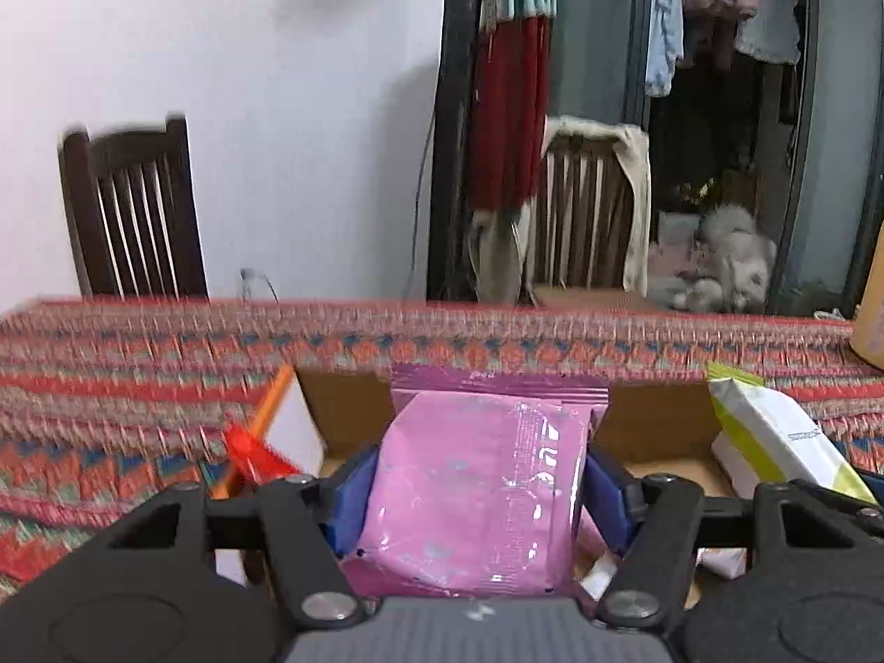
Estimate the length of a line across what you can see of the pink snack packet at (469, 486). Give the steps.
Physical span ≈ 5.3 cm
Opposite edges: (377, 468), (578, 507)
Span in pixels = √((578 − 377)² + (507 − 468)²) = 205 px
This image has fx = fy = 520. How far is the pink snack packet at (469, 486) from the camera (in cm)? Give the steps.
Distance = focal length × physical span ÷ span in pixels = 520 × 5.3 ÷ 205 = 13.4 cm
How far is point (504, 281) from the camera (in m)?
1.600
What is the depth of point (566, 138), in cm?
151.4
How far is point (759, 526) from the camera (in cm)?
7.8
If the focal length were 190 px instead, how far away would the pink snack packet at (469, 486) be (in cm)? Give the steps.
Distance = focal length × physical span ÷ span in pixels = 190 × 5.3 ÷ 205 = 4.9 cm
